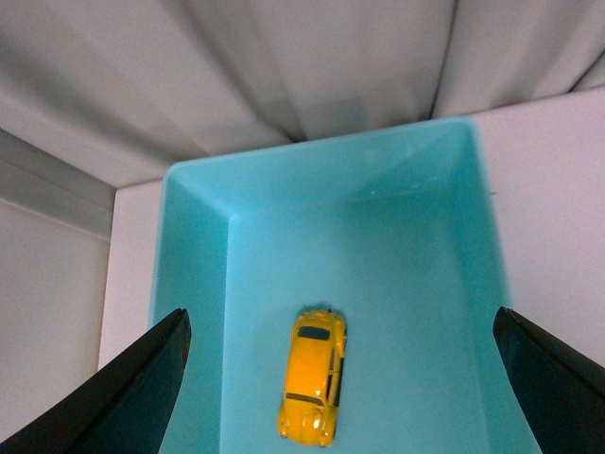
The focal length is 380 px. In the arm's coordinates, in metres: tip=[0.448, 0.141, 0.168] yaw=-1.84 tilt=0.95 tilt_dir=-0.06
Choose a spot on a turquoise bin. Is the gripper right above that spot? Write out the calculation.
Turquoise bin: at (371, 226)
Where the gripper would land: (386, 366)
Gap right in the picture ~ -0.006 m
Gap up in the picture ~ 0.124 m
Picture right, in the arm's axes = (cos(yaw), sin(yaw)) = (cos(-1.84), sin(-1.84)) = (-0.266, -0.964)
Picture up, in the arm's axes = (-sin(yaw), cos(yaw)) = (0.964, -0.266)
Move = gap right * picture right + gap up * picture up = -0.006 * (-0.266, -0.964) + 0.124 * (0.964, -0.266) = (0.121, -0.027) m
Goal = tip + move = (0.448, 0.141) + (0.121, -0.027) = (0.569, 0.114) m
Distance to move = sqrt(0.121**2 + (-0.027)**2) = 0.124 m
Lined up (within 0.02 m)? 0.124 >= 0.02, so no
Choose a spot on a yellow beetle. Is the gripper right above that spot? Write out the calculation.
Yellow beetle: at (307, 413)
Where the gripper would land: (386, 366)
Gap right in the picture ~ -0.060 m
Gap up in the picture ~ -0.036 m
Picture right, in the arm's axes = (cos(yaw), sin(yaw)) = (cos(-1.84), sin(-1.84)) = (-0.266, -0.964)
Picture up, in the arm's axes = (-sin(yaw), cos(yaw)) = (0.964, -0.266)
Move = gap right * picture right + gap up * picture up = -0.060 * (-0.266, -0.964) + (-0.036) * (0.964, -0.266) = (-0.019, 0.067) m
Goal = tip + move = (0.448, 0.141) + (-0.019, 0.067) = (0.429, 0.208) m
Distance to move = sqrt((-0.019)**2 + 0.067**2) = 0.070 m
Lined up (within 0.02 m)? 0.070 >= 0.02, so no
